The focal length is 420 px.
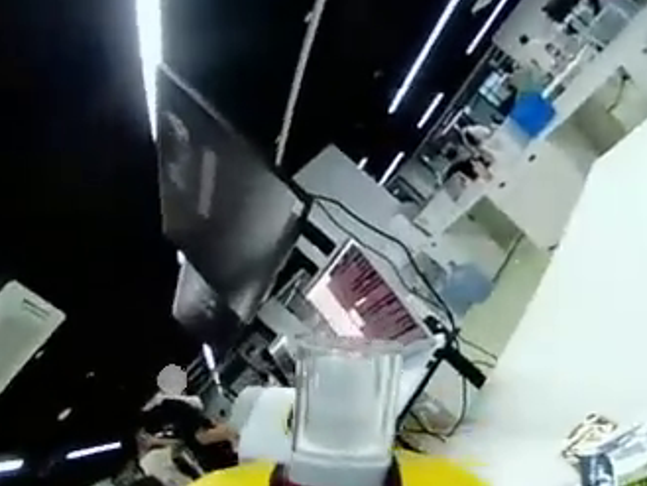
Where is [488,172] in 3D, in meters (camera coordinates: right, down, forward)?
(1.350, -0.601, 3.181)

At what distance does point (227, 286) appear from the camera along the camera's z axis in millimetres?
984

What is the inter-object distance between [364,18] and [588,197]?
3.39 m

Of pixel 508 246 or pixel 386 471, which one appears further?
pixel 508 246

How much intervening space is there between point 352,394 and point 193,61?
283.6 centimetres

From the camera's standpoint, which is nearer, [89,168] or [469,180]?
[89,168]

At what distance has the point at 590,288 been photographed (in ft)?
1.92

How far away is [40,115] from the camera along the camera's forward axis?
5.578ft

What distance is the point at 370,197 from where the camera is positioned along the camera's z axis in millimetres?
4780

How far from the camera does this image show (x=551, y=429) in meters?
0.41

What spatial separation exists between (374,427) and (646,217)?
711 mm

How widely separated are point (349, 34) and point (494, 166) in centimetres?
187.2

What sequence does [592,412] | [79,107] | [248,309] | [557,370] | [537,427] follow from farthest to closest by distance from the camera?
[79,107], [248,309], [557,370], [537,427], [592,412]

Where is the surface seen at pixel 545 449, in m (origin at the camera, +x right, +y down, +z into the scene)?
(0.265, 0.242, 0.395)

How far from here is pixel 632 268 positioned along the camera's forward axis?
499 mm

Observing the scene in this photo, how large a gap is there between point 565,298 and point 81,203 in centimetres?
268.9

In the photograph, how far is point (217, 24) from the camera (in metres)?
2.37

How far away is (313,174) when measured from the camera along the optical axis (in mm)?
4965

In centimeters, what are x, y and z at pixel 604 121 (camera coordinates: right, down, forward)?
(212.4, -98.1, 252.6)

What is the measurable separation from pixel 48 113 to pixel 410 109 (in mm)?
4606

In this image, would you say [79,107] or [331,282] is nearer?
[331,282]

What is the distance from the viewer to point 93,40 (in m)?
1.69

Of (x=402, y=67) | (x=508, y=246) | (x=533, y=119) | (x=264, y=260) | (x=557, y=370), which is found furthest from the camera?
(x=402, y=67)
